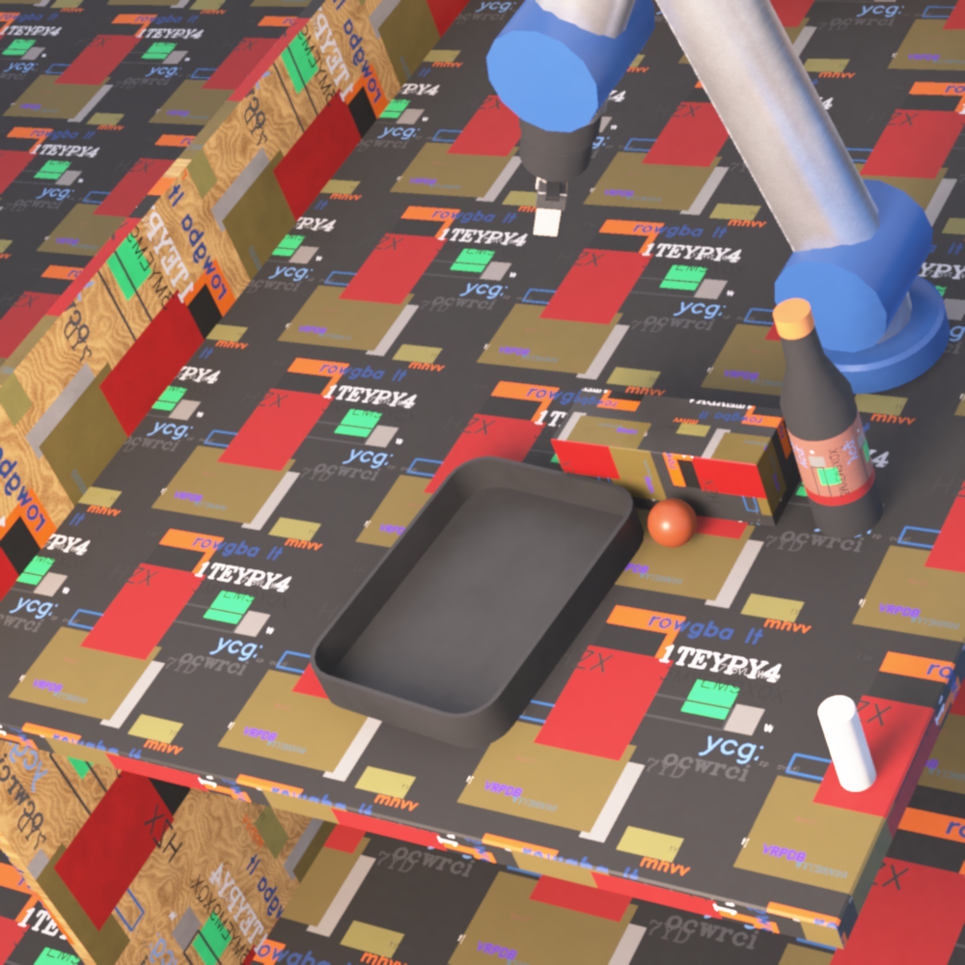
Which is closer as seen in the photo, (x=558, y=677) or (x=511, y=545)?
(x=558, y=677)

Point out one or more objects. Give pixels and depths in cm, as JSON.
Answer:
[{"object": "bottle", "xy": [825, 429], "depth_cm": 183.9}, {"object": "box", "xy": [682, 453], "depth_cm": 194.8}]

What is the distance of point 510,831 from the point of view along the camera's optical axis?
180.3 cm

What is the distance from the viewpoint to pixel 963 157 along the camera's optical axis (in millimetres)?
2251

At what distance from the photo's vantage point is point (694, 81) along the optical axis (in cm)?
249.8

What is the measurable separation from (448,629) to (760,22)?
0.585m

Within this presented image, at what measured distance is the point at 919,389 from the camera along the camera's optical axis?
2.028 m

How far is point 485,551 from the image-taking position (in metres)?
2.045

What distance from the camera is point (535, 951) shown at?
2523mm

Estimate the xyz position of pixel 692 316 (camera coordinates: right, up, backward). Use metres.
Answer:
(0.205, 0.163, -2.203)

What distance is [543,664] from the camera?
1.903 metres

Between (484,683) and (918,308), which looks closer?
(484,683)

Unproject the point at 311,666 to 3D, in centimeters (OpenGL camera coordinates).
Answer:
(-14.8, -15.9, -195.4)

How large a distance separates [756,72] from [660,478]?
1.182ft

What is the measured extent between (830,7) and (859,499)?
2.735 feet

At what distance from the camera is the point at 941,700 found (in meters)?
1.771

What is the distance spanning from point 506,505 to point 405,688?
0.223 m

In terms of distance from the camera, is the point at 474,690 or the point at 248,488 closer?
the point at 474,690
